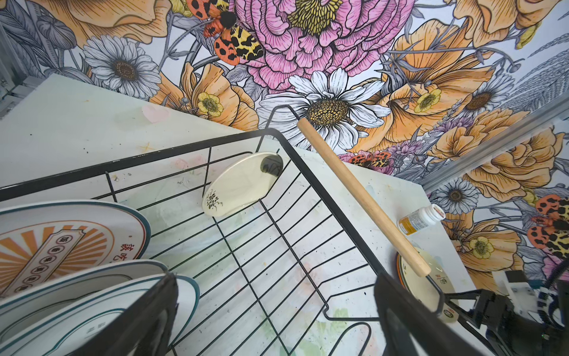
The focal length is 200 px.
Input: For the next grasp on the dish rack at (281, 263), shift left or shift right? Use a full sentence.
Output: From the hand's current position, the dish rack at (281, 263) is to the right.
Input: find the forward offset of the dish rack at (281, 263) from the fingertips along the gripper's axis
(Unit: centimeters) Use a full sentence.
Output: Along the tool axis, the dish rack at (281, 263) sits beyond the tool tip by 20.0 centimeters.
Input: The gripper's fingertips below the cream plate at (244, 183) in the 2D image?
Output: Yes.
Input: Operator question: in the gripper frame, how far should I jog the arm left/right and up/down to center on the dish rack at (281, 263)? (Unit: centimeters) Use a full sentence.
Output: The sideways and vertical offset from the gripper's axis to the dish rack at (281, 263) is 1.1 centimeters to the right and 22.3 centimeters down.
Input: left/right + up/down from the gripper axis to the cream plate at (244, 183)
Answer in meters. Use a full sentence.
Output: In the tool frame, pointing the fingers straight at the cream plate at (244, 183) calls for a shift of 0.053 meters to the left and 0.082 meters down.
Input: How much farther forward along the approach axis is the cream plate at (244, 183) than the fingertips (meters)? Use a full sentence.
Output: Along where the gripper points, the separation between its tips and the cream plate at (244, 183) is 0.235 meters.
